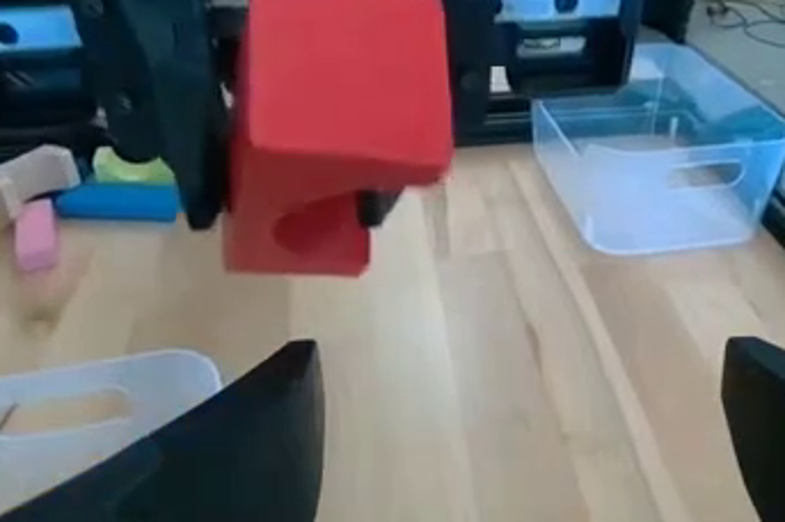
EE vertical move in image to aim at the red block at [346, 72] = up
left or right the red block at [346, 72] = left
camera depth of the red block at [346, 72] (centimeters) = 11
